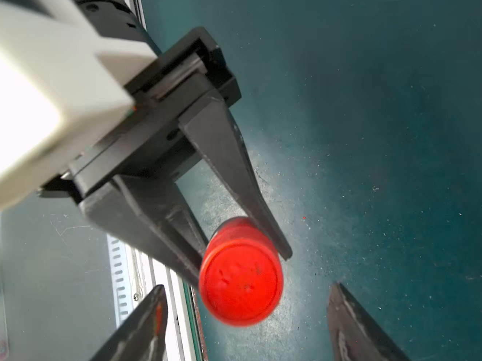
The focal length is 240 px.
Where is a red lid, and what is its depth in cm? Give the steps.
Pixel: (240, 282)
Opposite edges: (208, 243), (274, 310)
Apparent span = sqrt((274 - 208)^2 + (310 - 243)^2) = 94 px
True span ≈ 3.3 cm
Depth = focal length * true span / apparent span = 240 * 3.3 / 94 = 8.4 cm
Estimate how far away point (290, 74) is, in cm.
31.3
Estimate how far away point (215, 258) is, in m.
0.088
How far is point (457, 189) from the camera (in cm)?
23.2
